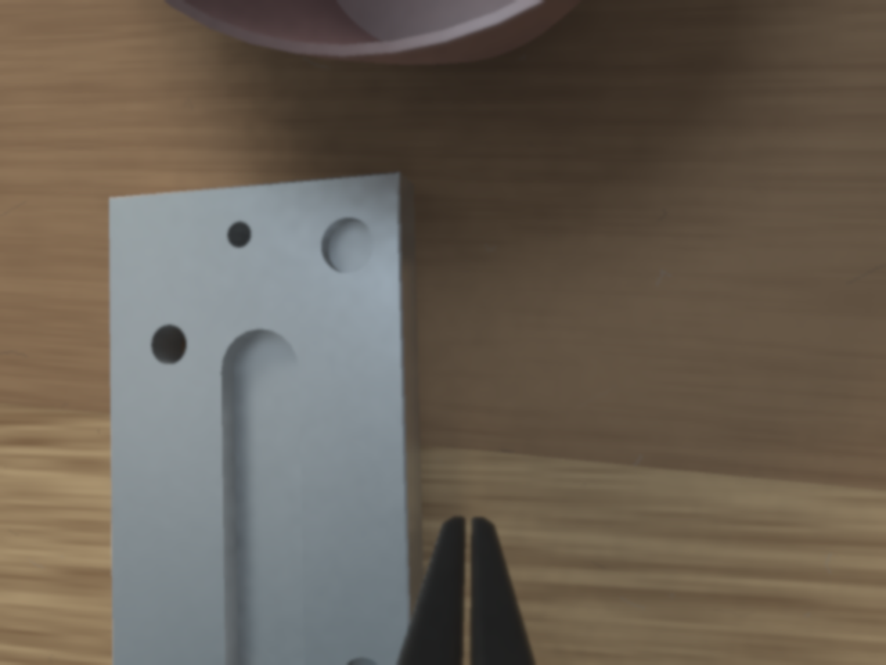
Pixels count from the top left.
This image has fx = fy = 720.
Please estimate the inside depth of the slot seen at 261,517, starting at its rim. About 0.006 m
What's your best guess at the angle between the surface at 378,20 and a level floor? About 0°
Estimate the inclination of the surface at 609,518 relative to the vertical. About 90°
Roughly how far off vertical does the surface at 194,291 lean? About 90°
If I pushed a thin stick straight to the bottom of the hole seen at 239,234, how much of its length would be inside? About 0.009 m
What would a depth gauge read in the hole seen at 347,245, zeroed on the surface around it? About 0.005 m
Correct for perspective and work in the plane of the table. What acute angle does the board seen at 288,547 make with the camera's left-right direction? About 88°
